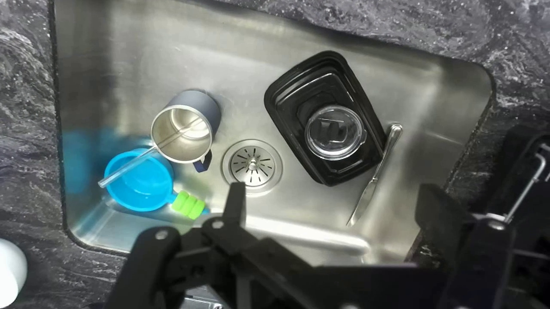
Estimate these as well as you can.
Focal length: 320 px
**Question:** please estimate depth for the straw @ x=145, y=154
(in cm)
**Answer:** 54.5 cm, roughly.

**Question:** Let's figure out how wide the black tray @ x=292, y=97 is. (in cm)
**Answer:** Maybe 14.7 cm.

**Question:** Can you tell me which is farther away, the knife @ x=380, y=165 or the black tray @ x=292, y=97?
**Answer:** The knife is the farther one.

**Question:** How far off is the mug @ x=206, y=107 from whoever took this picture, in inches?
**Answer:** The depth is 19.5 in.

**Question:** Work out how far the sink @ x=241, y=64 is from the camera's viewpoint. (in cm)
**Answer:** Close to 51.6 cm.

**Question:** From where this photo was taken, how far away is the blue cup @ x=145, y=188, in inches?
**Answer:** Around 23.5 in.

